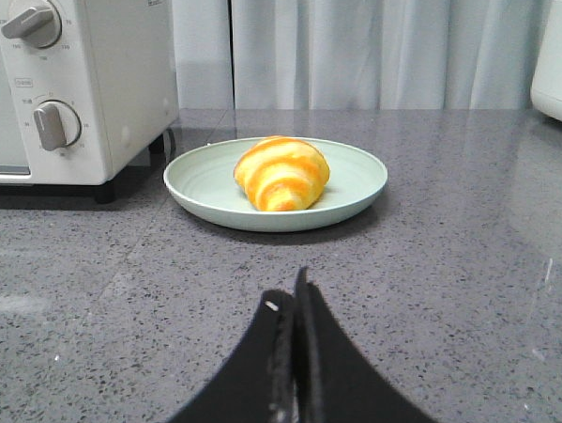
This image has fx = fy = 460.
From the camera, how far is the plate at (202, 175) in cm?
44.8
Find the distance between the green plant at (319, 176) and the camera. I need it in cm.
Green plant not visible.
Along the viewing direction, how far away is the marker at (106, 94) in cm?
Marker not visible.
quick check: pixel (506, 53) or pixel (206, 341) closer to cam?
pixel (206, 341)
